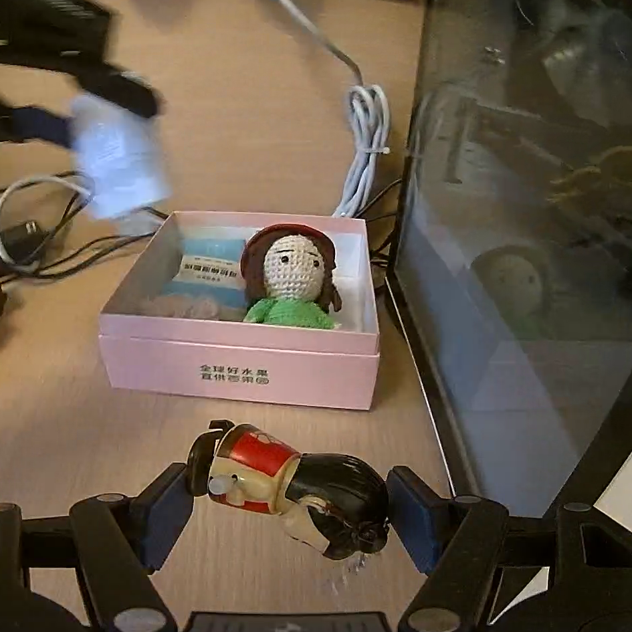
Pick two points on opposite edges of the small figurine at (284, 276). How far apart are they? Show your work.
True size ~ 7.0 cm
Opposite edges: (243, 276), (332, 276)
Apparent size = 332 - 243 = 89 px
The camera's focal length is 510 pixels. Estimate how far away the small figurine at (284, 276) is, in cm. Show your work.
Distance = focal length * true size / apparent size = 510 * 7.0 / 89 = 40.1 cm
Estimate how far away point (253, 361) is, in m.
0.34
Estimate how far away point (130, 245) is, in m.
0.54
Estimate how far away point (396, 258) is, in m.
0.46
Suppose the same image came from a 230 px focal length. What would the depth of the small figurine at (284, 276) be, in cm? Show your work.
Distance = focal length * true size / apparent size = 230 * 7.0 / 89 = 18.1 cm
